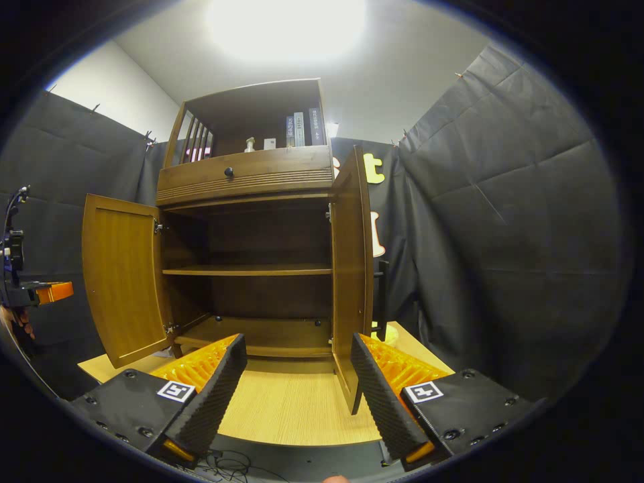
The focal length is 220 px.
Is the wooden shoe cabinet near (249, 268) at a shallower depth than the light wooden platform near (286, 409)? Answer: no
Let me know the depth of the dark knob near (229, 172). Measure in mm. Digits only. Answer: 540
Give the 3D distance separating the wooden shoe cabinet near (249, 268) and the dark knob near (229, 172). Measure in mm. Digits only. Answer: 323
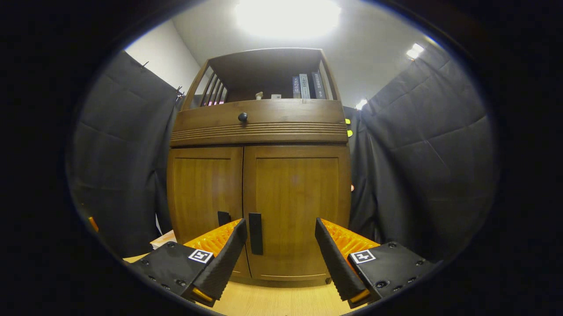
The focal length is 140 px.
Is the cabinet near (259, 127) at a shallower depth than the top shelf near (276, 77)? Answer: yes
Let me know the depth of point (353, 134). Measure in mm. Digits only. Answer: 1249
Give the 3D distance separating the top shelf near (276, 77) and the cabinet near (259, 127). Measure in mm. Digits only. Answer: 560
